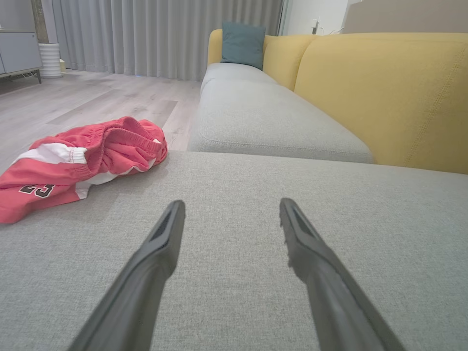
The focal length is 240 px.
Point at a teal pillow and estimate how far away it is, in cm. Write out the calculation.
Position in the image: (243, 43)
Edge pixels: (223, 44), (263, 47)
Span in pixels = sqrt((263 - 223)^2 + (47 - 44)^2) = 40 px
Physical span ≈ 42.8 cm
Depth = focal length * physical span / span in pixels = 240 * 42.8 / 40 = 256.8 cm
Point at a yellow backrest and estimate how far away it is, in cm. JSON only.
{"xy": [406, 97], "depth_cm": 65.7}
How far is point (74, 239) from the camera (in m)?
0.251
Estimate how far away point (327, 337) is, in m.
0.062
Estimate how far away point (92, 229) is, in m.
0.265
